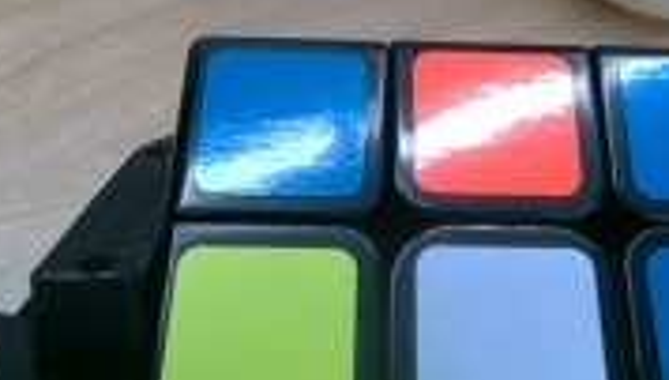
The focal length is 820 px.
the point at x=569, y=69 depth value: 0.082 metres
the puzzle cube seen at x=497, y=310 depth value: 0.071 metres
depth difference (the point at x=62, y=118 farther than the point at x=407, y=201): 0.082 metres
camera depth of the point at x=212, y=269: 0.075 metres
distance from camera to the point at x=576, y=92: 0.081 metres
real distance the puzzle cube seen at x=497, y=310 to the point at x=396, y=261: 0.010 metres
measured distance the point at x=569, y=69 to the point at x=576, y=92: 0.003 metres
